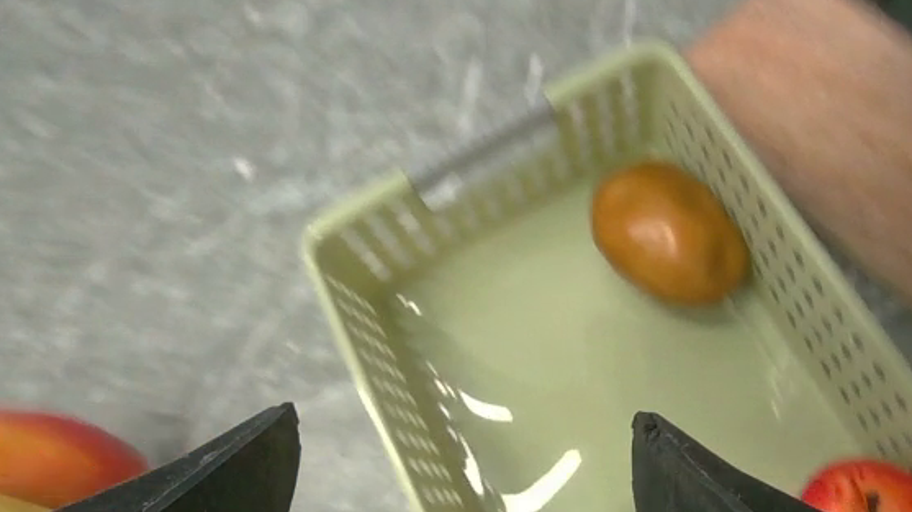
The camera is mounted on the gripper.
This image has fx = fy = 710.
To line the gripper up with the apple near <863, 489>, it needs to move 162 mm right.
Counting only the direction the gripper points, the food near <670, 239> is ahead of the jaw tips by 177 mm.
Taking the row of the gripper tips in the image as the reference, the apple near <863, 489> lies below it.
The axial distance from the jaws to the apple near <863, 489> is 59 mm.
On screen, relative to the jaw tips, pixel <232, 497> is lower.
